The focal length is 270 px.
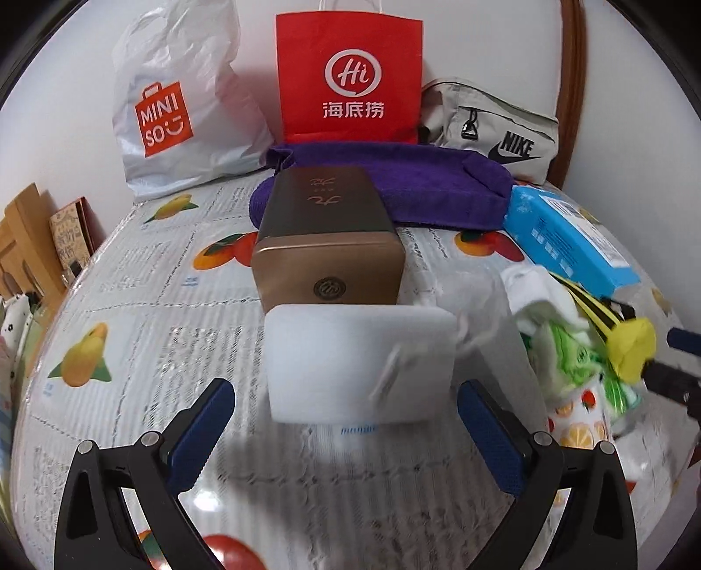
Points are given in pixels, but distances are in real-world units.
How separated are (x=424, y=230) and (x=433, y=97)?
1.109 feet

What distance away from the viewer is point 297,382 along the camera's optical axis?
0.345 feet

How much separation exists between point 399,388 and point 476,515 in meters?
0.082

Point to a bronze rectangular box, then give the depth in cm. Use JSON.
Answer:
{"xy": [327, 239], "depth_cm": 13.0}

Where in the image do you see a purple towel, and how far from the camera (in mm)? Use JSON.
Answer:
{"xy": [394, 180], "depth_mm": 334}

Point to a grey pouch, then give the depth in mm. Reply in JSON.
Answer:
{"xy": [491, 127], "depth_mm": 357}

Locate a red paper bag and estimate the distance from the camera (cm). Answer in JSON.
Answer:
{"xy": [348, 77], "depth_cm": 30.0}

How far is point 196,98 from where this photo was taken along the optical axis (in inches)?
8.83

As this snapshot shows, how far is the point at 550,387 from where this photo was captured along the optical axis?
107mm

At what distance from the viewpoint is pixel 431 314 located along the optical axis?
0.334 ft

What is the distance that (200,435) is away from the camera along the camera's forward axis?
0.246ft

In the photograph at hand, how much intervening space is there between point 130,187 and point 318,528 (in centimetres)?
51.3

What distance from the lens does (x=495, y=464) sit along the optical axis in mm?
69

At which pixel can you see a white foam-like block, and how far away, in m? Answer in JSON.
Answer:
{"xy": [362, 362], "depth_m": 0.104}

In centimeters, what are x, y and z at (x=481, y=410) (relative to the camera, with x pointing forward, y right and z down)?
(8.6, 5.0, 3.9)

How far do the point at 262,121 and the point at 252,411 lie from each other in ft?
1.353

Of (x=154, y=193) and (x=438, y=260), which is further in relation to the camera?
(x=154, y=193)

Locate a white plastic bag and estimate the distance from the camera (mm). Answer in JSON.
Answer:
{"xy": [175, 110], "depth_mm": 226}

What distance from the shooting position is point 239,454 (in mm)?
112

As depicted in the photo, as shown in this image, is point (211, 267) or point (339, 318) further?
point (211, 267)

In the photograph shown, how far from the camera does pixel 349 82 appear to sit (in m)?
0.307

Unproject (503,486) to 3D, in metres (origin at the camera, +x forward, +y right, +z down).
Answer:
(0.061, 0.051, 0.058)

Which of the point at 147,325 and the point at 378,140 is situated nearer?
the point at 147,325
